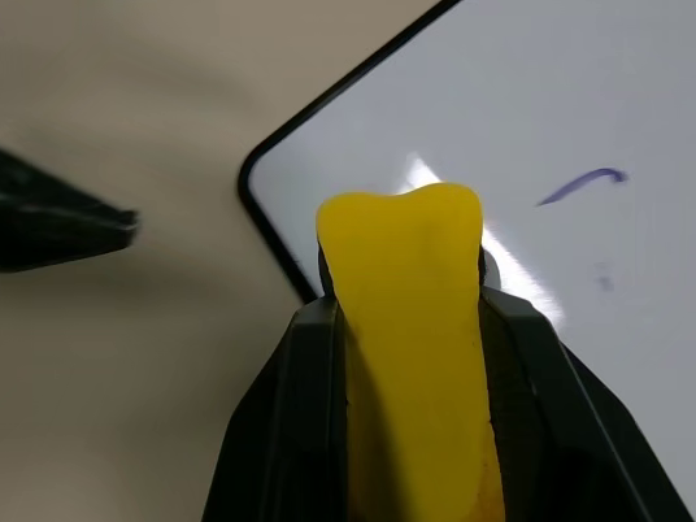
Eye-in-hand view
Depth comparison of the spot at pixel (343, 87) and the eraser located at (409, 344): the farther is the spot at pixel (343, 87).
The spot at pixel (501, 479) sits 8.0 cm from the camera.
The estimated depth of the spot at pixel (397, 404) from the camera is 8.7 cm.
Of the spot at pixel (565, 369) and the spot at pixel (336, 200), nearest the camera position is the spot at pixel (565, 369).
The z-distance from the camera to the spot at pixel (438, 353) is 9.0 cm.
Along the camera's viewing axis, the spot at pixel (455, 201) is 10.7 cm out.
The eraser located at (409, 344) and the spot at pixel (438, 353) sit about 0.5 cm from each other.
